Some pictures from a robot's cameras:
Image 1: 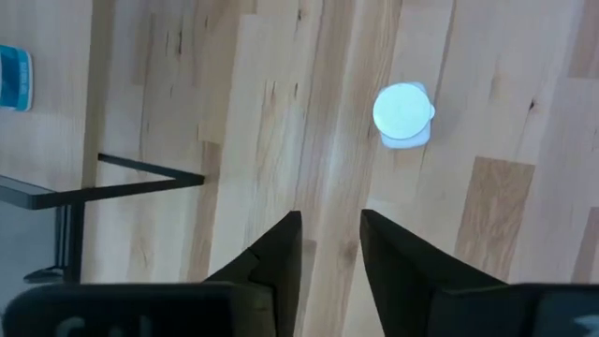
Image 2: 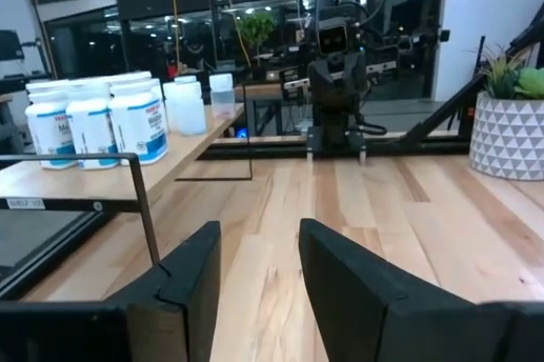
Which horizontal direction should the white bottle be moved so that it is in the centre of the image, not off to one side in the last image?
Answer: Right.
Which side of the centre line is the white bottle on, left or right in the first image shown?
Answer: Right.
